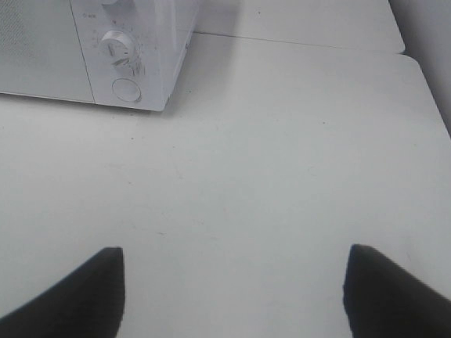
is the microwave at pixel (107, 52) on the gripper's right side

No

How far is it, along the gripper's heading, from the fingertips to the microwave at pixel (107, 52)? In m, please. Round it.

Projected onto the approach axis, the distance from the fingertips to the microwave at pixel (107, 52) comes to 0.37 metres.

